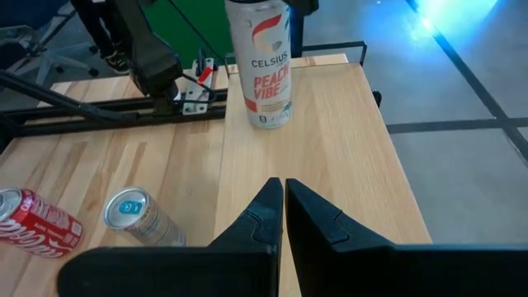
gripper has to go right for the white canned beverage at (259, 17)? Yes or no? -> No.
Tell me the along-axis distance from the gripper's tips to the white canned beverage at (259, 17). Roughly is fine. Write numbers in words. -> Seventeen centimetres.
